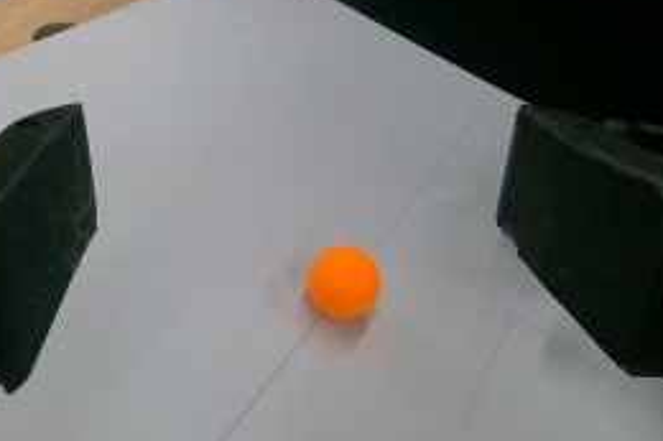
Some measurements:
(1) How wide is the ball where the fingers would close on it? Report lengths in millimetres.
Solution: 40
(2) distance camera the ball
Report lengths in millimetres.
Solution: 292
